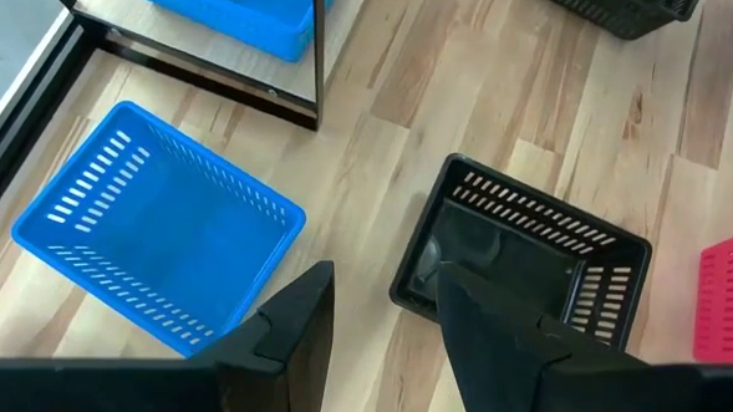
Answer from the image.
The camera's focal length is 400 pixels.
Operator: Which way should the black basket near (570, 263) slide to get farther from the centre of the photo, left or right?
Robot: Right
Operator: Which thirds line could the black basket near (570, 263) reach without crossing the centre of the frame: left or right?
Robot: Right
